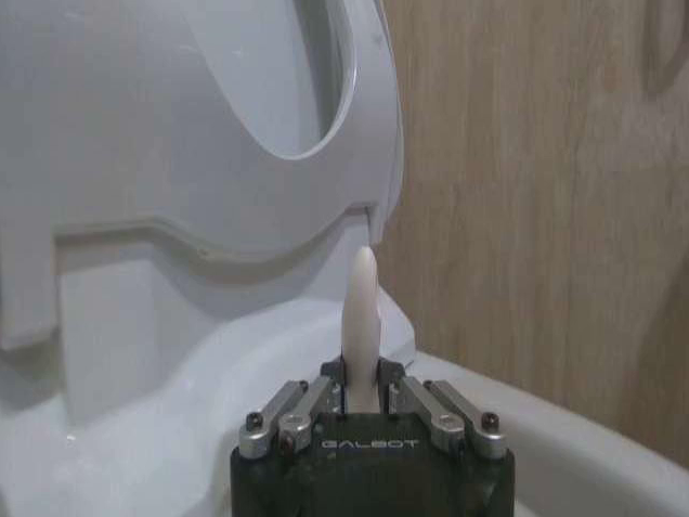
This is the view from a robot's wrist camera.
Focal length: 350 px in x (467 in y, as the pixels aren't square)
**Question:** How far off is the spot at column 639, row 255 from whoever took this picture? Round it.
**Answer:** ~53 centimeters

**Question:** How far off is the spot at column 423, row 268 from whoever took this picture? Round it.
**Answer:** ~74 centimeters

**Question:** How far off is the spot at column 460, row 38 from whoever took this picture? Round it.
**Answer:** ~66 centimeters

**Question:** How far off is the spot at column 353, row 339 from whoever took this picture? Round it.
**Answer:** ~20 centimeters

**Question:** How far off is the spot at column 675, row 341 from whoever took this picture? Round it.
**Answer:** ~51 centimeters

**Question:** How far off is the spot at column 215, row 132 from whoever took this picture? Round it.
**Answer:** ~23 centimeters

